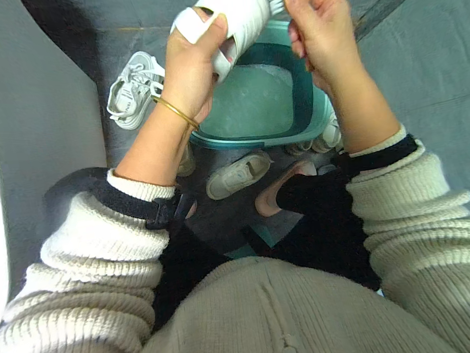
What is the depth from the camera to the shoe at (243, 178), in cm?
68.4
